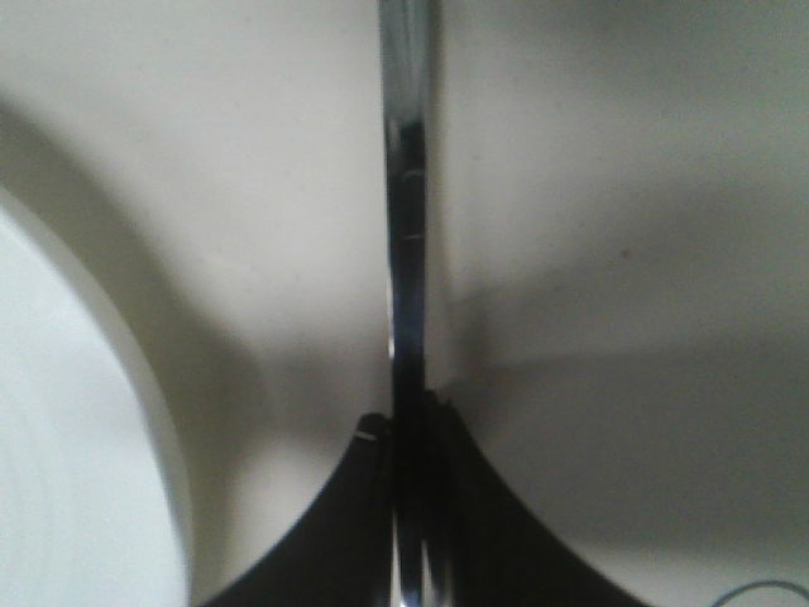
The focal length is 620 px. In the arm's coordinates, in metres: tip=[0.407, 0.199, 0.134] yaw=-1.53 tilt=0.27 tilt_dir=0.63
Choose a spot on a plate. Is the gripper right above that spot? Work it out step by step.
Plate: pixel (94, 502)
Where the gripper would land: (422, 443)
Error right in the picture: about -0.068 m
Error up in the picture: about -0.012 m
Picture right, in the arm's axes = (cos(yaw), sin(yaw)) = (cos(-1.53), sin(-1.53)) = (0.041, -0.999)
Picture up, in the arm's axes = (-sin(yaw), cos(yaw)) = (0.999, 0.041)
Move = error right * picture right + error up * picture up = -0.068 * (0.041, -0.999) + (-0.012) * (0.999, 0.041) = (-0.015, 0.067) m
New position = tip + move = (0.407, 0.199) + (-0.015, 0.067) = (0.392, 0.266) m
Distance to move = sqrt((-0.015)^2 + 0.067^2) = 0.069 m
Lined up (within 0.02 m)? 0.069 >= 0.02, so no
